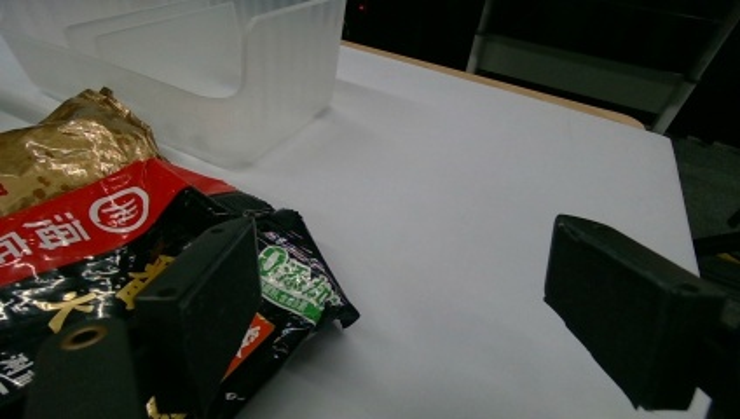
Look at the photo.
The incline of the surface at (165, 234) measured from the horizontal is 21 deg.
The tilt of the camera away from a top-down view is 49 deg.
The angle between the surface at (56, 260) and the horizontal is 19 deg.
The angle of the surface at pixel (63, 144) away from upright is 72 deg.
